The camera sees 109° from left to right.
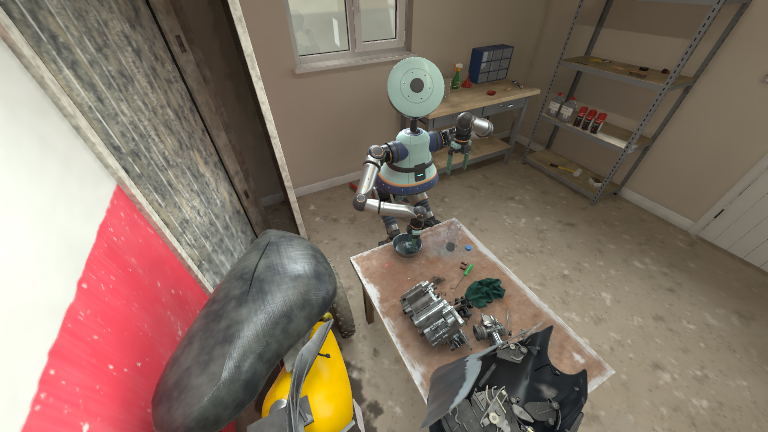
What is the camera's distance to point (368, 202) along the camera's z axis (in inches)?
51.06

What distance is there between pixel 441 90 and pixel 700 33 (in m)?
1.854

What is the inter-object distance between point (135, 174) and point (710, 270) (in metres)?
3.721

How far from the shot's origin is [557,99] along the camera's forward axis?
2.707 meters

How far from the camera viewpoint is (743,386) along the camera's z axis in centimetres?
152.1

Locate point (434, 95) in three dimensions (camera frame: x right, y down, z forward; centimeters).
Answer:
(24.6, -58.6, 134.1)

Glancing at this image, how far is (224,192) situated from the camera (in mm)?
1712

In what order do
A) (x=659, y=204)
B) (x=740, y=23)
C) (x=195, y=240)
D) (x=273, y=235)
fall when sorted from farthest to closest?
(x=659, y=204) → (x=740, y=23) → (x=195, y=240) → (x=273, y=235)

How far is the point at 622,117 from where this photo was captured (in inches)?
101.63

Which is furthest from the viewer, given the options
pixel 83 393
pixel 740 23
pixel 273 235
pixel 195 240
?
pixel 740 23

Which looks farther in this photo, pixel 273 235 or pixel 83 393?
pixel 273 235

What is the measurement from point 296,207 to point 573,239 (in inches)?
89.48

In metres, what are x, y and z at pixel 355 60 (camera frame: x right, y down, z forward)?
(-0.239, -1.303, 2.308)

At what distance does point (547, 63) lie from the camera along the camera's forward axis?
9.980 ft

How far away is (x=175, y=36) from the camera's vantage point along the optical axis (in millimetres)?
1253

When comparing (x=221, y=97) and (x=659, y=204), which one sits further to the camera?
(x=659, y=204)

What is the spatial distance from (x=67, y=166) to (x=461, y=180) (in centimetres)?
285.9

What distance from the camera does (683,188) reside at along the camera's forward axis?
2.351 m

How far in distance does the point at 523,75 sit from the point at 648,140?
1.487m

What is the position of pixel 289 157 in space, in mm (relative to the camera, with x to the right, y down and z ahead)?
(-884, -547, 2575)

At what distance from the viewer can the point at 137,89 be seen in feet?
3.787

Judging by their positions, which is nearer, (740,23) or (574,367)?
(574,367)

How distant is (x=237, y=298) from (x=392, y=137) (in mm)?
2384
